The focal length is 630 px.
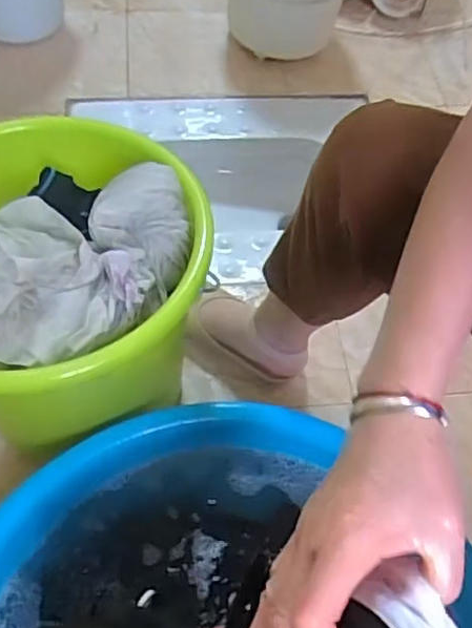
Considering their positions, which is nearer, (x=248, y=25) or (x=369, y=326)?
(x=369, y=326)

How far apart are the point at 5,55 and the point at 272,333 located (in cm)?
77.6

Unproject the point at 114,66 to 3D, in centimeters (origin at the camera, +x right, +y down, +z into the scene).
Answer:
(-22.7, -46.6, 120.1)

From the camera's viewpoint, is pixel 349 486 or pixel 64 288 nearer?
pixel 349 486

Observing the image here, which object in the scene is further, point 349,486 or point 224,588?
point 224,588

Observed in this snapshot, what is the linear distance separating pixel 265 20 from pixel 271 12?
0.092ft

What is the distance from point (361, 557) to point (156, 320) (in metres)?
0.309

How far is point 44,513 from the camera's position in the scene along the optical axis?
61.5cm

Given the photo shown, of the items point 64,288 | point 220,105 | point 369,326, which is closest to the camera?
point 64,288

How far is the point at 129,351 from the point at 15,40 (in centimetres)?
93.5

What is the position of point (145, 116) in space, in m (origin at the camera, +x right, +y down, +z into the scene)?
(-0.162, -0.359, 1.153)

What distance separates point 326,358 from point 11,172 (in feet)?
1.548

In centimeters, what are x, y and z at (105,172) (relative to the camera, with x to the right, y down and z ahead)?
(-14.3, -15.7, 70.9)

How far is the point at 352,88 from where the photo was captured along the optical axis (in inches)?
47.21

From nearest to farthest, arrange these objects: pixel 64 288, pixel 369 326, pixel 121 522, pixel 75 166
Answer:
pixel 64 288
pixel 121 522
pixel 75 166
pixel 369 326

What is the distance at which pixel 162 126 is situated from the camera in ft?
3.772

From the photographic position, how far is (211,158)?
3.758 ft

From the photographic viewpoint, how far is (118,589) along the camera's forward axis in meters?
0.590

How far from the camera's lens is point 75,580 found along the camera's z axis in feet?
1.948

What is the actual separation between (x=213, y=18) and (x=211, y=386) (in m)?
0.803

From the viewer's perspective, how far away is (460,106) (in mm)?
1211

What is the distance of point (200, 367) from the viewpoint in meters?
0.859

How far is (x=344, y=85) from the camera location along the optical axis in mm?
1194
